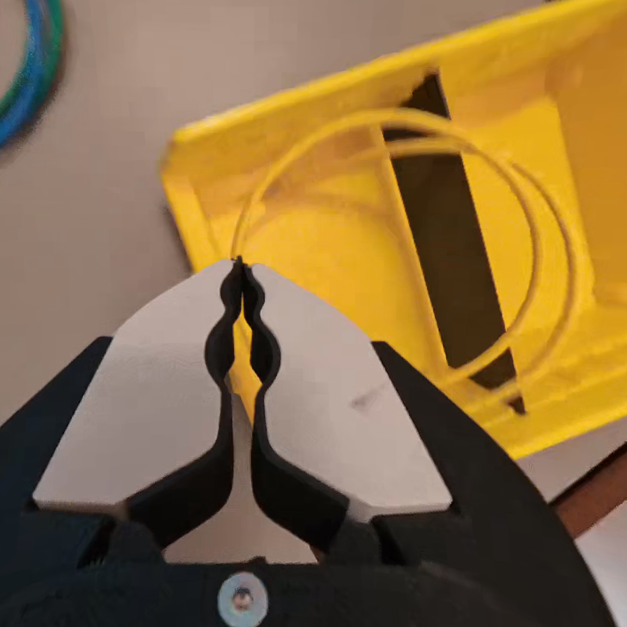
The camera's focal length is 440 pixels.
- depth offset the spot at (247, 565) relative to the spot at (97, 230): -0.219 metres
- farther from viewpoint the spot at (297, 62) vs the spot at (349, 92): the spot at (297, 62)
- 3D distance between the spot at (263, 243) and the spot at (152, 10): 0.166 metres
